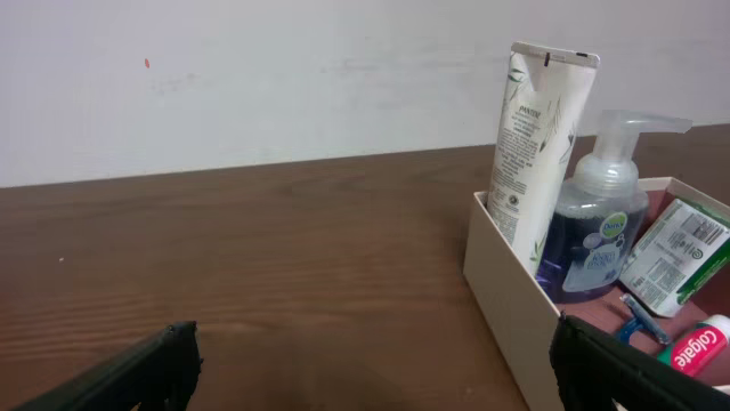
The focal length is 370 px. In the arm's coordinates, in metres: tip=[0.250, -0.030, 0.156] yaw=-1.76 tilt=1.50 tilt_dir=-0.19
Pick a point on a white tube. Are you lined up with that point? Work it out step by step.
White tube: at (551, 74)
Where the gripper would land if lowered vertically: below the image
Gap right in the image ~ 0.116 m
Gap up in the image ~ 0.179 m
Image right, in the arm's axes = (cos(yaw), sin(yaw)) = (cos(-1.76), sin(-1.76)) = (-0.188, -0.982)
Image up, in the arm's axes = (-sin(yaw), cos(yaw)) = (0.982, -0.188)
Move = gap right * image right + gap up * image up = 0.116 * (-0.188, -0.982) + 0.179 * (0.982, -0.188) = (0.154, -0.148) m
New position = tip + move = (0.250, -0.030) + (0.154, -0.148) = (0.404, -0.178) m
Length of the move = sqrt(0.154**2 + (-0.148)**2) = 0.214 m
Lined up (within 0.02 m)? 0.214 >= 0.02, so no
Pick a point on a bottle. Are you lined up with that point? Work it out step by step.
Bottle: at (601, 206)
Where the gripper would land if lowered vertically: below the image
Gap right in the image ~ 0.176 m
Gap up in the image ~ 0.175 m
Image right, in the arm's axes = (cos(yaw), sin(yaw)) = (cos(-1.76), sin(-1.76)) = (-0.188, -0.982)
Image up, in the arm's axes = (-sin(yaw), cos(yaw)) = (0.982, -0.188)
Move = gap right * image right + gap up * image up = 0.176 * (-0.188, -0.982) + 0.175 * (0.982, -0.188) = (0.139, -0.206) m
New position = tip + move = (0.250, -0.030) + (0.139, -0.206) = (0.389, -0.236) m
Length of the move = sqrt(0.139**2 + (-0.206)**2) = 0.249 m
Lined up (within 0.02 m)? 0.249 >= 0.02, so no
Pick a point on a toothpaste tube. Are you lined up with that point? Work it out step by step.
Toothpaste tube: at (700, 344)
Where the gripper would land if lowered vertically: below the image
Gap right in the image ~ 0.240 m
Gap up in the image ~ 0.114 m
Image right, in the arm's axes = (cos(yaw), sin(yaw)) = (cos(-1.76), sin(-1.76)) = (-0.188, -0.982)
Image up, in the arm's axes = (-sin(yaw), cos(yaw)) = (0.982, -0.188)
Move = gap right * image right + gap up * image up = 0.240 * (-0.188, -0.982) + 0.114 * (0.982, -0.188) = (0.067, -0.257) m
New position = tip + move = (0.250, -0.030) + (0.067, -0.257) = (0.317, -0.287) m
Length of the move = sqrt(0.067**2 + (-0.257)**2) = 0.266 m
Lined up (within 0.02 m)? 0.266 >= 0.02, so no
